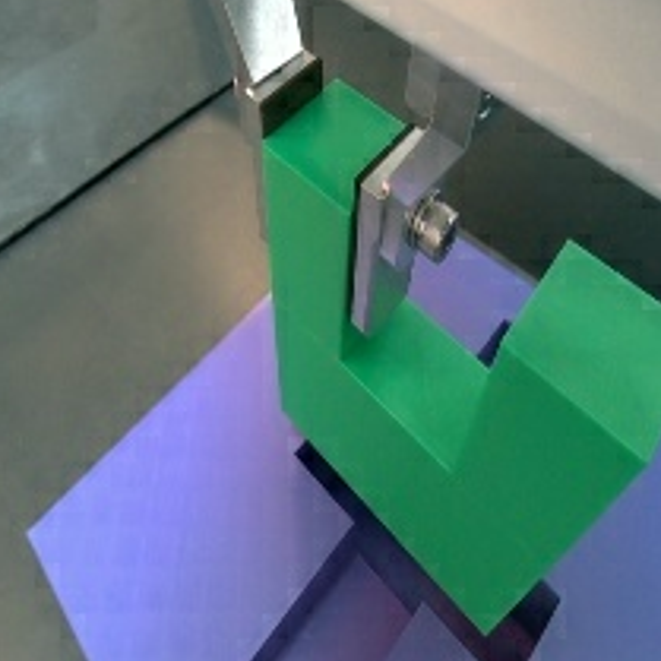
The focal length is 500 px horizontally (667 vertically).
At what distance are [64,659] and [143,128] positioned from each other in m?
0.332

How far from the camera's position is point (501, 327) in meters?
0.244

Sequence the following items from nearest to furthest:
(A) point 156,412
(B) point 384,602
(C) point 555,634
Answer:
(C) point 555,634
(B) point 384,602
(A) point 156,412

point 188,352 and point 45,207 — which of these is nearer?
point 188,352

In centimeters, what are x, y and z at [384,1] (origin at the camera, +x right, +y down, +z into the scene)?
(0.9, -4.0, 8.1)

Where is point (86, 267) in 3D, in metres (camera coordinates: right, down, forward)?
(-0.183, -0.036, 0.362)

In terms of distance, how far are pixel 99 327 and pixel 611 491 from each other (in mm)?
317

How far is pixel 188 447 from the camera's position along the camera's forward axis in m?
0.216

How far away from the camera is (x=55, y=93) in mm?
404

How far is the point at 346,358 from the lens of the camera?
0.156 meters

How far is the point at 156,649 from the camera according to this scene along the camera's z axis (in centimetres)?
17.3

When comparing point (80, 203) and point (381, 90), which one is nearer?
point (381, 90)

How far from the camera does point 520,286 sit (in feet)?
0.836

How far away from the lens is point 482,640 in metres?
0.206

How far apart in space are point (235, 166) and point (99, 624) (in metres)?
0.300

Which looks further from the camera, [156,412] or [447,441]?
[156,412]

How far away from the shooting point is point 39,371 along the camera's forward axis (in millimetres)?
313

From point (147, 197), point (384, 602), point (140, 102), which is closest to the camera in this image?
point (384, 602)

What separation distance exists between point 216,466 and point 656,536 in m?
0.173

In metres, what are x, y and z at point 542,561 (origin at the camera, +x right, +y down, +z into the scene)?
(0.054, 0.044, 0.127)

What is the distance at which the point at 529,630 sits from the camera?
201 mm

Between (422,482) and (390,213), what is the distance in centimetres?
6.9

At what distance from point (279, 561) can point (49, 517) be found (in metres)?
0.102
